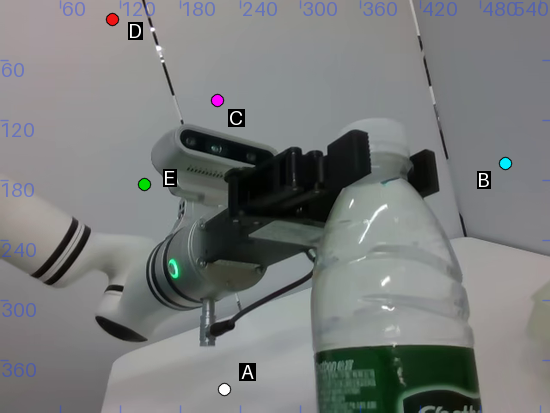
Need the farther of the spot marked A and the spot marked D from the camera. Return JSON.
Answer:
{"result": "spot marked D"}
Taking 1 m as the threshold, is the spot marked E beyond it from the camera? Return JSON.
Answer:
{"result": false}
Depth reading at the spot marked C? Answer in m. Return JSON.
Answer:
{"result_m": 0.794}
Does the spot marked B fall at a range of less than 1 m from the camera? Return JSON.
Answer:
{"result": true}
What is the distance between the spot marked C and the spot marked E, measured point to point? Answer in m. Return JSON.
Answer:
{"result_m": 0.169}
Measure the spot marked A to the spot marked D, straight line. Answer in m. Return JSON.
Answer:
{"result_m": 0.528}
